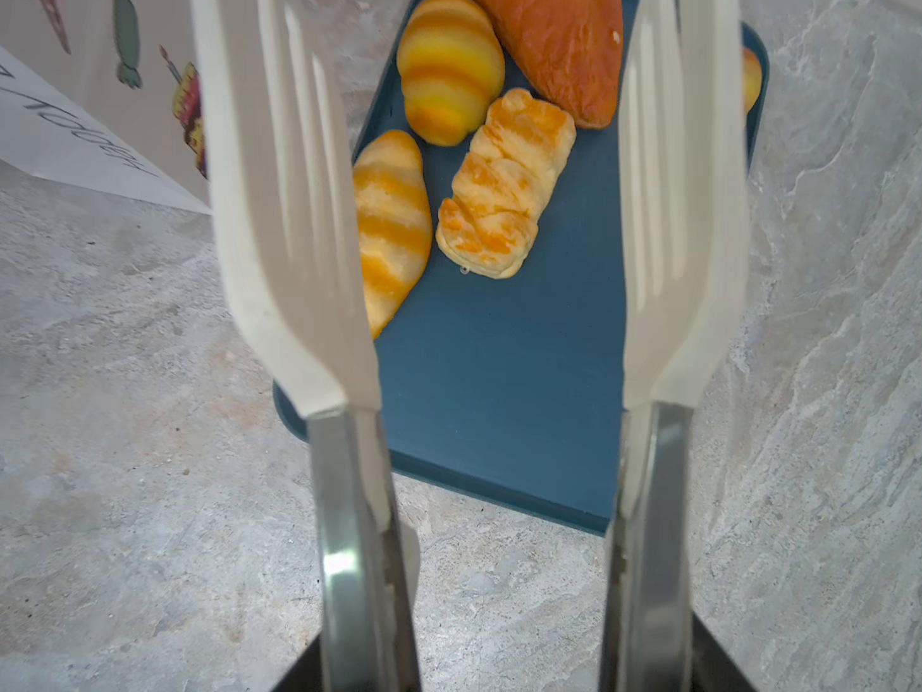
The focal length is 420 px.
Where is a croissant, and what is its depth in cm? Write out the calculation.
Position in the image: (503, 184)
Endpoints: (461, 164), (547, 204)
Span in the image = sqrt((547 - 461)^2 + (204 - 164)^2) = 95 px
Actual span ≈ 5.9 cm
Distance from the camera = focal length * actual span / span in the image = 420 * 5.9 / 95 = 26.1 cm
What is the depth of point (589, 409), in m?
0.299
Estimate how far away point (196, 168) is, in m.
0.249
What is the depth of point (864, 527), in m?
0.327
